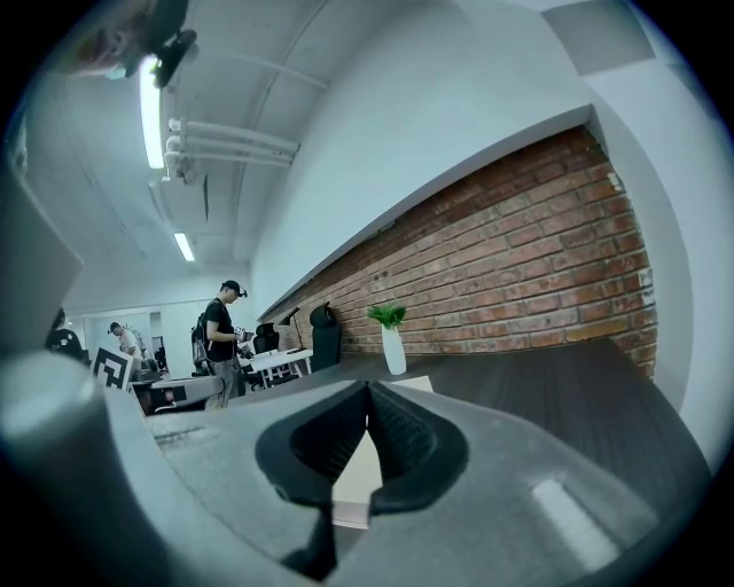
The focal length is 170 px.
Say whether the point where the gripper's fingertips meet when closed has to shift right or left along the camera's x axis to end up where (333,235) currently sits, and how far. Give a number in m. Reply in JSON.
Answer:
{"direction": "left", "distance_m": 0.212}

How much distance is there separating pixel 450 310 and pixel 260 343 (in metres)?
2.766

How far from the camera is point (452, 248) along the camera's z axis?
2.197 ft

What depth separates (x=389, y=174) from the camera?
705mm

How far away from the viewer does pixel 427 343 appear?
0.794m

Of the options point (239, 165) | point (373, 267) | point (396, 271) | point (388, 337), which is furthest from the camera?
point (239, 165)

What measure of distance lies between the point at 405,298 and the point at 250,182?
2.831m

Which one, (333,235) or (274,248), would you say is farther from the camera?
(274,248)

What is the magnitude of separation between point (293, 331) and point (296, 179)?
1899 millimetres

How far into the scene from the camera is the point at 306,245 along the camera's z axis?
139.0 cm

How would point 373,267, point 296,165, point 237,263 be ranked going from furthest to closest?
point 237,263, point 296,165, point 373,267

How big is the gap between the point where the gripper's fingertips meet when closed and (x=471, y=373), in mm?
554

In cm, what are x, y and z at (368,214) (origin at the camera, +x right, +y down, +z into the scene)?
(1.0, -40.0, 82.9)

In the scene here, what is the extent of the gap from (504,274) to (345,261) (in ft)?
3.190

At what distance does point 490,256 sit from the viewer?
1.840 ft

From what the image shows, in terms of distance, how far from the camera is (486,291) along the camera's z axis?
58.3 cm

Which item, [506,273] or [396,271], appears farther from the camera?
[396,271]

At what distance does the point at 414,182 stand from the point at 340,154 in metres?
0.702

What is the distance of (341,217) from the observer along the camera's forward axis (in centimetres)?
100.0

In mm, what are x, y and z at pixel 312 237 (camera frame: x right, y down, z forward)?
(-431, -445, 1301)

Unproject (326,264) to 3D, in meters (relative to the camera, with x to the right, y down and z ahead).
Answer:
(-0.310, -0.227, 1.291)

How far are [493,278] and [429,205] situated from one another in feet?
1.394

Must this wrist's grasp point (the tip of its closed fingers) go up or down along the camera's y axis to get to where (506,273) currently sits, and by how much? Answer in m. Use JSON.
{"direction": "up", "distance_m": 0.127}

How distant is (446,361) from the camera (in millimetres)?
639

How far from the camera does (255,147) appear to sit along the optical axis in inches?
51.72

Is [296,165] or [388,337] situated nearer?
[388,337]

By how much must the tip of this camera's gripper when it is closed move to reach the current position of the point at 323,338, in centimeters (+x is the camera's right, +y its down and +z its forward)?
(-32.7, 29.8, 119.8)
